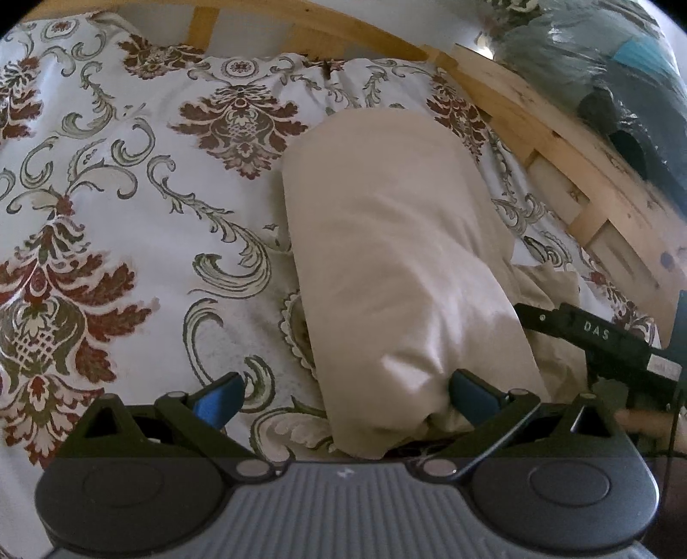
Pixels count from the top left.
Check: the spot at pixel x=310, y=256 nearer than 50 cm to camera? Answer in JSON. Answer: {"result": true}
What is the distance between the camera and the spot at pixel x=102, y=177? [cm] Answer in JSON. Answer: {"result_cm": 19.4}
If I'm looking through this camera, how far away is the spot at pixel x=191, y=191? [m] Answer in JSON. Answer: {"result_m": 0.238}
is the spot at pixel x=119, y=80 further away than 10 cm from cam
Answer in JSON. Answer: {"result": true}
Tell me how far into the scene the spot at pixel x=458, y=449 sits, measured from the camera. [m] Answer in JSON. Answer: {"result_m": 0.066}
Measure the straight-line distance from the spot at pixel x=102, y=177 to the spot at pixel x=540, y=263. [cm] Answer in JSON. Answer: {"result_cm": 46.3}
